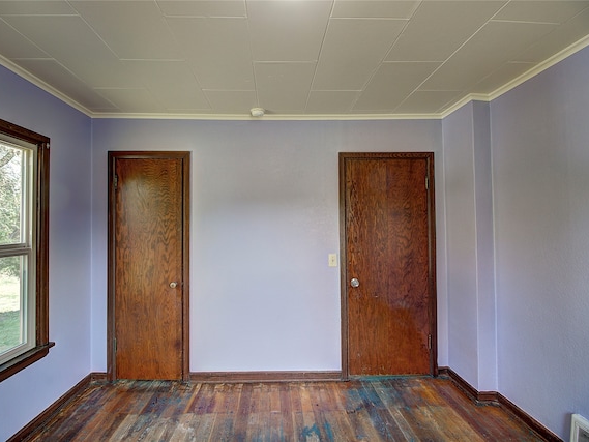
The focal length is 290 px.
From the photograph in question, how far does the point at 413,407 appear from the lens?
2.28 m

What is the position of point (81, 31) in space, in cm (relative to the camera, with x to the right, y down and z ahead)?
(-111, -98, 147)

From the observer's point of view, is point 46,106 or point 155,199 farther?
point 155,199

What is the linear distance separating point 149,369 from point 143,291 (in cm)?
69

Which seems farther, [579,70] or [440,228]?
[440,228]

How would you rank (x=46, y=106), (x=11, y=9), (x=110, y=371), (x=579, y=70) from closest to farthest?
(x=11, y=9) < (x=579, y=70) < (x=46, y=106) < (x=110, y=371)

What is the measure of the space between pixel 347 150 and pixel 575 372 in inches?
84.6

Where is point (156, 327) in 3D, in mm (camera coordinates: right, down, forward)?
(-1228, 948, 2548)

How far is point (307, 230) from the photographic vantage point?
8.77 ft

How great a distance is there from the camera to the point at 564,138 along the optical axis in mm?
1805

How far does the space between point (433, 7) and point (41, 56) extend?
7.11 feet

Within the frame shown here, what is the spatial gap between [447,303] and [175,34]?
2924 millimetres

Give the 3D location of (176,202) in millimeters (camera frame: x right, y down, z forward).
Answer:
(-1061, -168, 2571)

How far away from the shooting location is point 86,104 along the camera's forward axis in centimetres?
236

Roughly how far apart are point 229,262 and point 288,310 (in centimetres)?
69

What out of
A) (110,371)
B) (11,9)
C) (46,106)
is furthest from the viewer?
(110,371)

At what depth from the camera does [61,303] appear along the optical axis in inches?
86.1

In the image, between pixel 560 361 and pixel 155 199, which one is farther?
pixel 155 199

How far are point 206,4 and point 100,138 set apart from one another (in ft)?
6.07

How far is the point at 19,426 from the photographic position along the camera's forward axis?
70.9 inches

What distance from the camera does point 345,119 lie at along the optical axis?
2.72 m

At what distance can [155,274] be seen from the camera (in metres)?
2.55

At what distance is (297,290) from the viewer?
2657 mm
